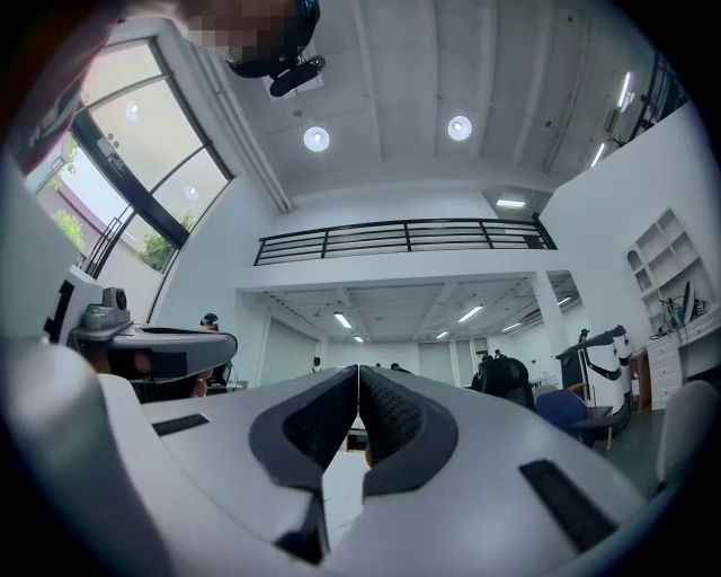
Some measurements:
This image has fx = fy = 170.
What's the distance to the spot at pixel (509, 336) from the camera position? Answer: 583.9 centimetres
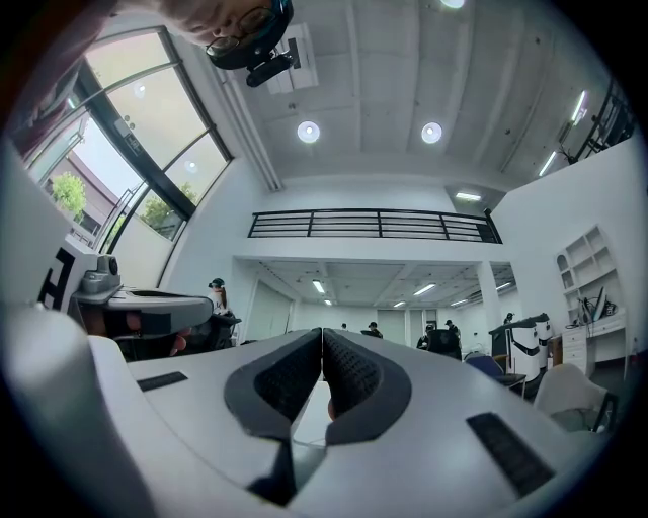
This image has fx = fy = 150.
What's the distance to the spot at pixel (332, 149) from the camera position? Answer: 410.7 centimetres
